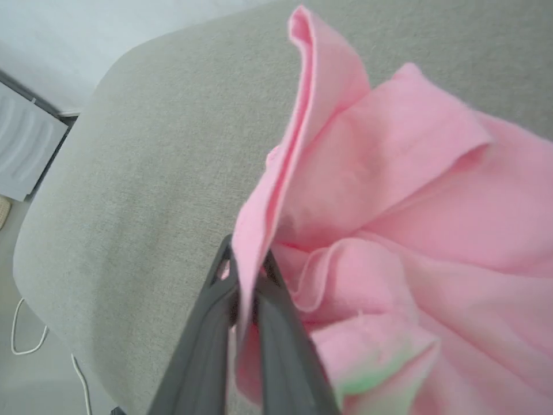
* **the spot at pixel (341, 225) camera distance:** 5.6 in
* **3D distance between the spot at pixel (268, 127) and the spot at pixel (112, 78):** 16.0 in
* **the spot at pixel (193, 107) ↔ the spot at pixel (382, 205) distance:** 9.0 in
* **distance from camera to the spot at pixel (544, 38):** 7.1 in
* **depth difference (the spot at pixel (193, 107) farther than the spot at pixel (268, 127)):** 2.4 in
* **closer to viewer the spot at pixel (112, 78) vs the spot at pixel (381, 36):** the spot at pixel (381, 36)
* **3D dist the spot at pixel (544, 38) to the spot at pixel (341, 225):** 6.9 in
* **estimated depth of the spot at pixel (382, 205):** 5.7 in
